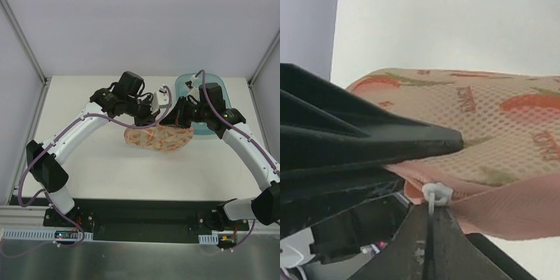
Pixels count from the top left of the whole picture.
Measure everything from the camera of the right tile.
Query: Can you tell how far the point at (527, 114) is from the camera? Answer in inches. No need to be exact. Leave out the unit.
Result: 7
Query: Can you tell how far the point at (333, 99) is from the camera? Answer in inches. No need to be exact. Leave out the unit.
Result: 7
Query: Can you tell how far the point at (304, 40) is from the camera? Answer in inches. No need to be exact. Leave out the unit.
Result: 31
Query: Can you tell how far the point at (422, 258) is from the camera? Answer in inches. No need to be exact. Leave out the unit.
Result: 4
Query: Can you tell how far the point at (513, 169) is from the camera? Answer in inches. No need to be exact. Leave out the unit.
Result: 6
